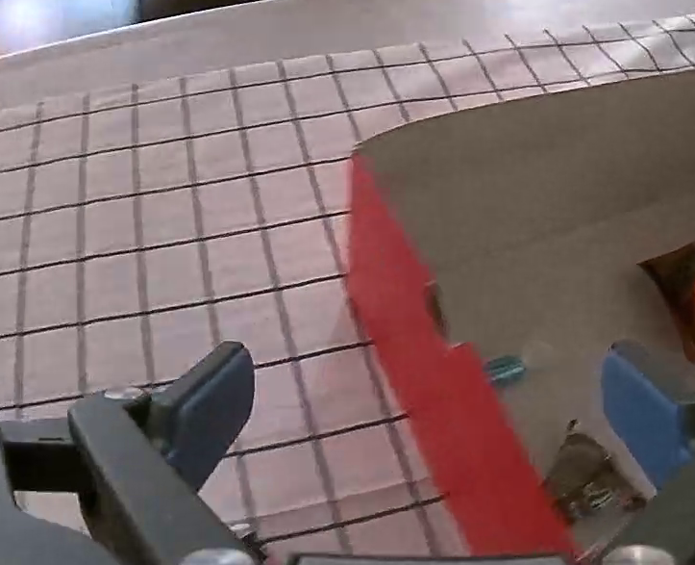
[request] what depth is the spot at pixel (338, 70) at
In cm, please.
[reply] 52.5 cm
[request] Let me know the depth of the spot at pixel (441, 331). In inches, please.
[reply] 10.7 in
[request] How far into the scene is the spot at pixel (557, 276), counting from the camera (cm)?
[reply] 39.9 cm
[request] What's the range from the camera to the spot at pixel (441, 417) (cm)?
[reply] 29.4 cm
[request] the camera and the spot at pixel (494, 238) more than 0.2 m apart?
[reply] yes
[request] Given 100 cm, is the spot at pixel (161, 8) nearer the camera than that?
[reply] no
